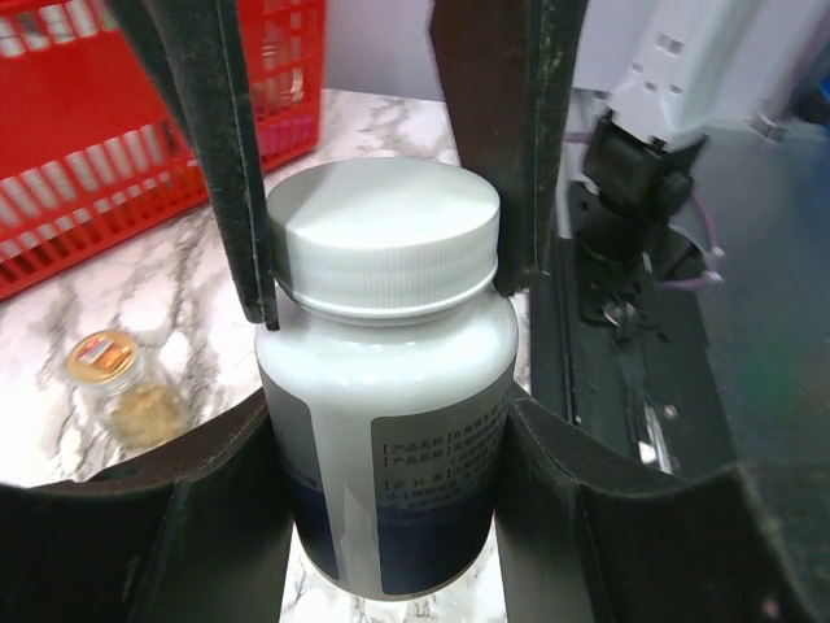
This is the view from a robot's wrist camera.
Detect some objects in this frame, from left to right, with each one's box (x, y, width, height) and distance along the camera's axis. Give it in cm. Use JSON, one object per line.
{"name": "red plastic basket", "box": [0, 0, 326, 300], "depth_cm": 40.0}
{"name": "small glass jar", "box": [67, 330, 125, 120], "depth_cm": 30.3}

